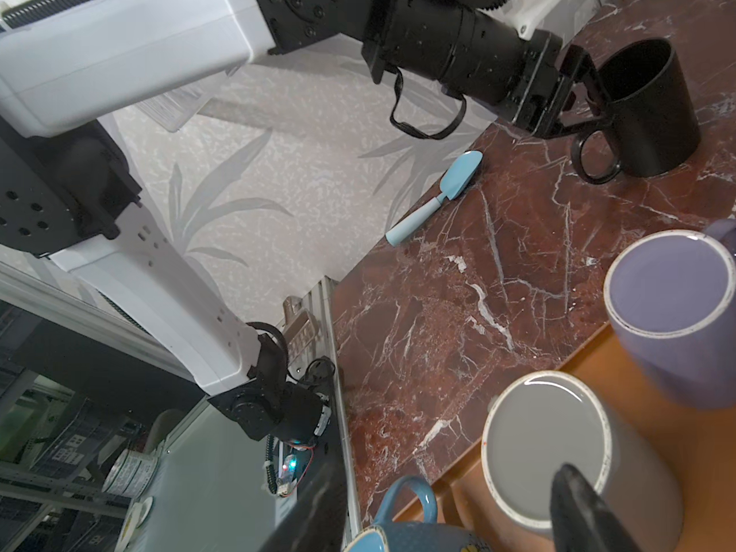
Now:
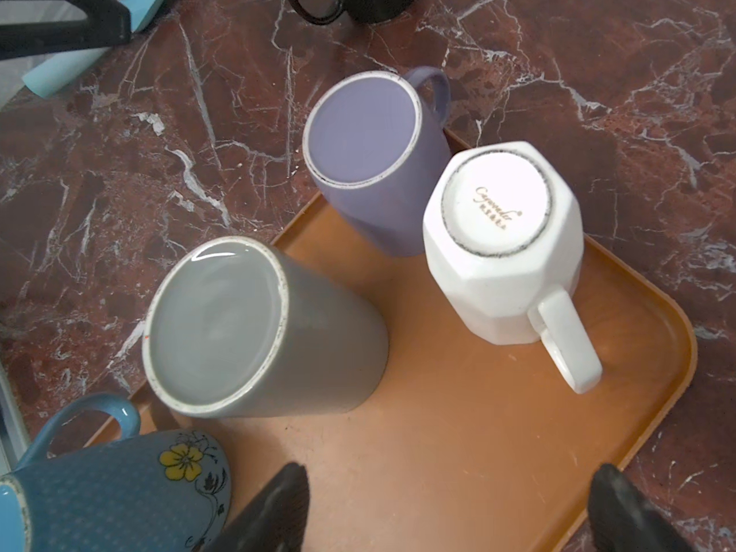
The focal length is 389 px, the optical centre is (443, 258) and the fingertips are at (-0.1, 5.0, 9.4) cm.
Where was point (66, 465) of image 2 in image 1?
[408, 532]
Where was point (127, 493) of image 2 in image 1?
out of view
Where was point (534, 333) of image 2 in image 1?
out of view
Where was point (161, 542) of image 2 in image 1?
out of view
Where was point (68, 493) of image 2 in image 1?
out of view
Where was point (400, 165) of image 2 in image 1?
[712, 320]
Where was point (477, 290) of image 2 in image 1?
out of view
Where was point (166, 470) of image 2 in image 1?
out of view
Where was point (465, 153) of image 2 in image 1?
out of view
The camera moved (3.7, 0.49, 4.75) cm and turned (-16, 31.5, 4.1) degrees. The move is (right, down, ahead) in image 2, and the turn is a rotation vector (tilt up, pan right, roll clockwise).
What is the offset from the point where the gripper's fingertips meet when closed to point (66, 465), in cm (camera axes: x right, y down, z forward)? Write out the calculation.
Match in image 1: (408, 532)
Lens distortion: small
Without the rotation = (408, 532) rotated by (16, -31.5, -4.1) degrees = (199, 437)
Shift in x = 199 - 66 = 133 px
Pixels from centre = 199 - 443 = -244 px
Depth = (focal length · move right - pixels from centre · move ahead) / shift = (389 · 3.7 - (-244) · 4.75) / 133 = (1439.3 - (-1159)) / 133 = 2598.3 / 133 = 19.5 cm
Right of the camera ≈ -19.0 cm
Down from the camera ≈ 9.7 cm
From the fingertips = (right, down, depth) - fingertips = (-19.0, 9.7, 19.5) - (-0.1, 5.0, 9.4) = (-18.9, 4.7, 10.1) cm
Would closing now pinch that exact spot? no
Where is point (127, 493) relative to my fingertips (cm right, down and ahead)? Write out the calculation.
Match in image 1: out of view, so can't triangulate
Estimated depth ≈ 20.8 cm
Right of the camera ≈ -16.9 cm
Down from the camera ≈ 11.8 cm
From the fingertips = (right, down, depth) - fingertips = (-16.9, 11.8, 20.8) - (-0.1, 5.0, 9.4) = (-16.8, 6.8, 11.4) cm
Would closing now pinch that exact spot? no
